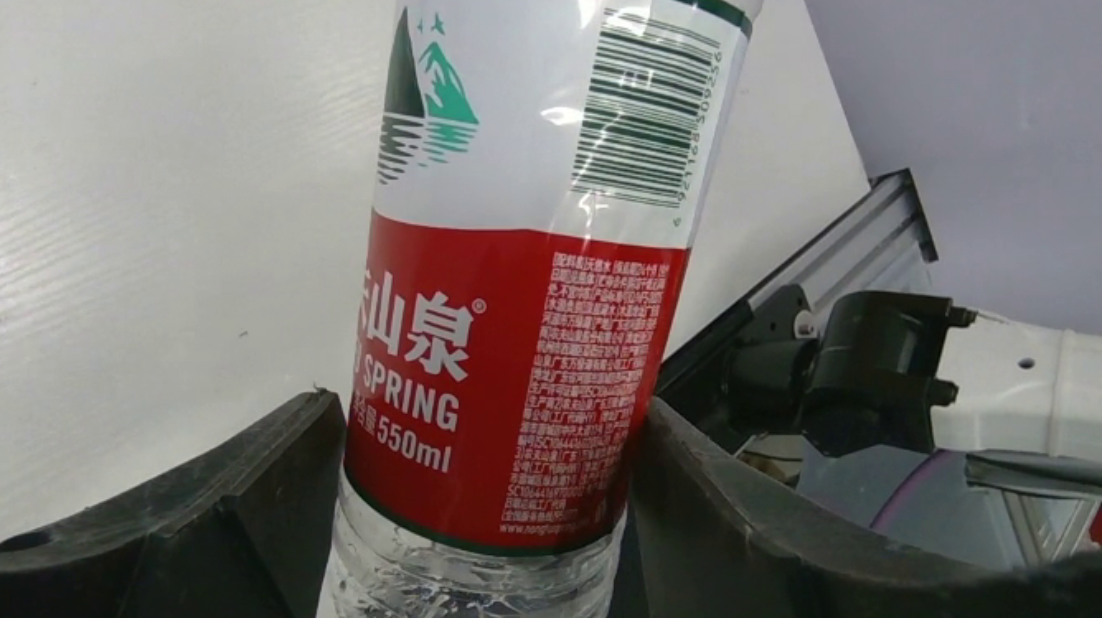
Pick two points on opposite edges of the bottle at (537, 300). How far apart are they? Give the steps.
Actual size ≈ 5.2 cm
Opposite edges: (364, 280), (671, 317)
Size in pixels = sqrt((671 - 364)^2 + (317 - 280)^2) = 309 px
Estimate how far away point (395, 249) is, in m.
0.114
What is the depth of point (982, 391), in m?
0.353
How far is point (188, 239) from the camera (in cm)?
31.7
